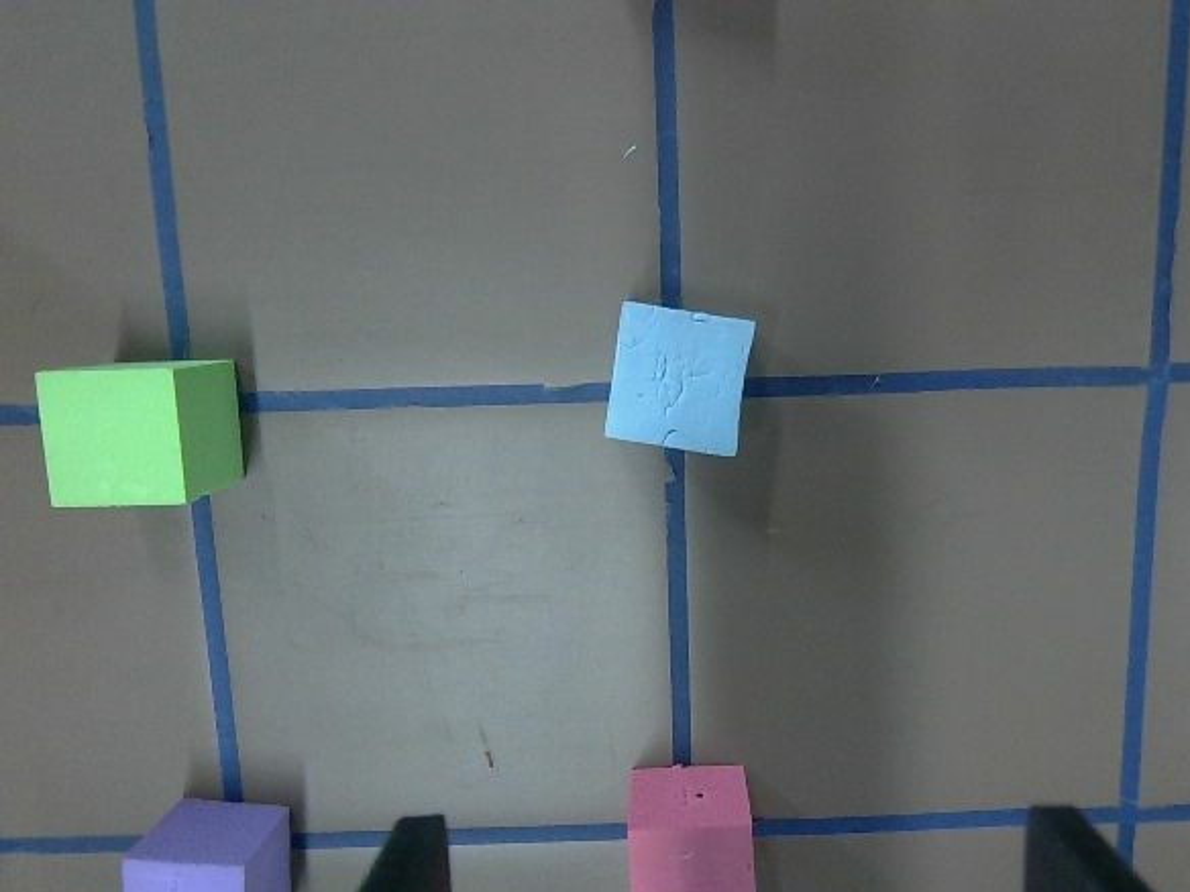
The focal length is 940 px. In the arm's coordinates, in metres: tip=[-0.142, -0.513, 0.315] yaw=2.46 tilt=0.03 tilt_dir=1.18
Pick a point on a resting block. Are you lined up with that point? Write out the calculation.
Resting block: at (206, 880)
Going straight down, the gripper lands at: (680, 514)
Gap right in the image ≈ -0.236 m
Gap up in the image ≈ -0.167 m
Image right, in the arm's axes = (cos(yaw), sin(yaw)) = (cos(2.46), sin(2.46)) = (-0.777, 0.630)
Image up, in the arm's axes = (-sin(yaw), cos(yaw)) = (-0.630, -0.777)
Move = gap right × image right + gap up × image up = -0.236 × (-0.777, 0.630) + (-0.167) × (-0.630, -0.777) = (0.289, -0.019) m
Target = tip + move = (-0.142, -0.513) + (0.289, -0.019) = (0.147, -0.532) m
Distance to move = √(0.289² + (-0.019)²) = 0.290 m
Lined up (within 0.02 m)? 0.290 ≥ 0.02, so no
